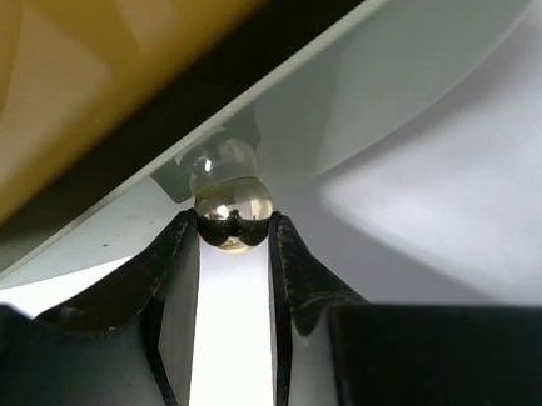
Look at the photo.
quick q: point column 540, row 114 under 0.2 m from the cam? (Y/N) Y
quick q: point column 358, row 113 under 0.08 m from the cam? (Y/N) N
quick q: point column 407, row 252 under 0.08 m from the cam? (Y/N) N
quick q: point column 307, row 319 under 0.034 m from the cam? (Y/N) N
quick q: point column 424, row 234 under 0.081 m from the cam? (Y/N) N
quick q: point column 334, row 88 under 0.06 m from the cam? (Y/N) N
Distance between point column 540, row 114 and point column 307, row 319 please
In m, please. roughly 0.108 m
